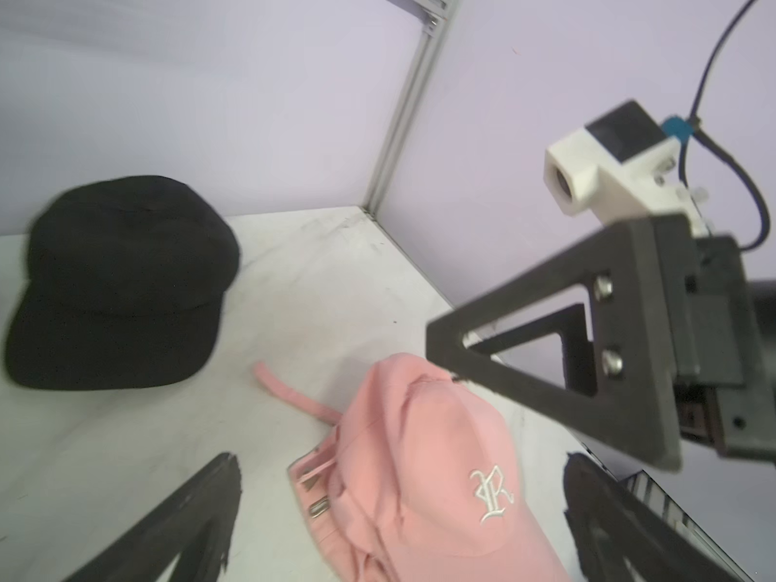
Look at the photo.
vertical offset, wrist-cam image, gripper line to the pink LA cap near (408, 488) 18.8 cm down.
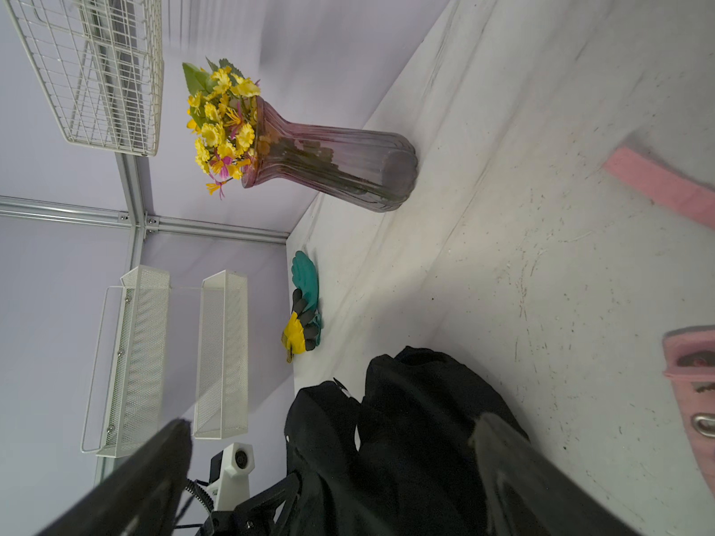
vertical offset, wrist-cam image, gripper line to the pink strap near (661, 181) 4.5 cm up.
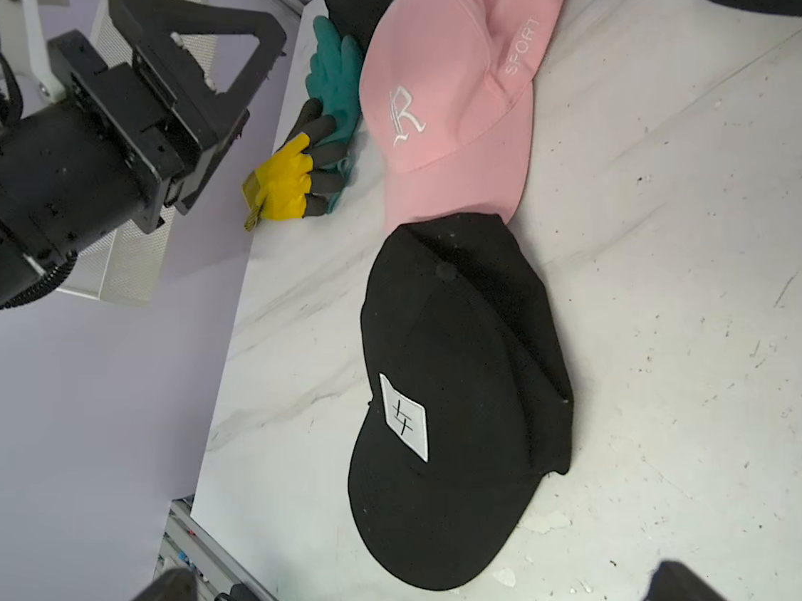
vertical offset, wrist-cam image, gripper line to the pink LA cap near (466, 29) 11.0 cm up.
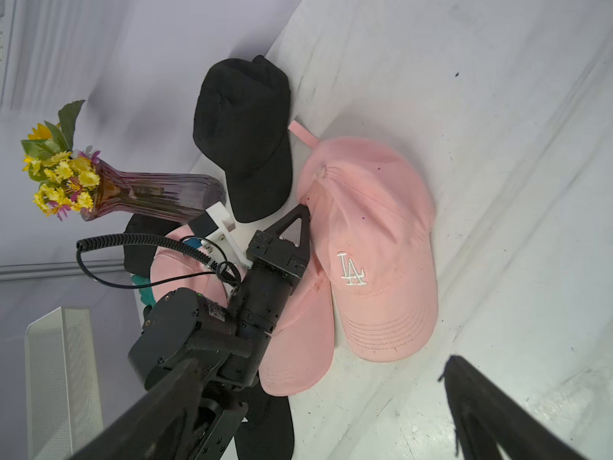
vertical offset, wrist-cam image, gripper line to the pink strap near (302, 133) 2.4 cm up.
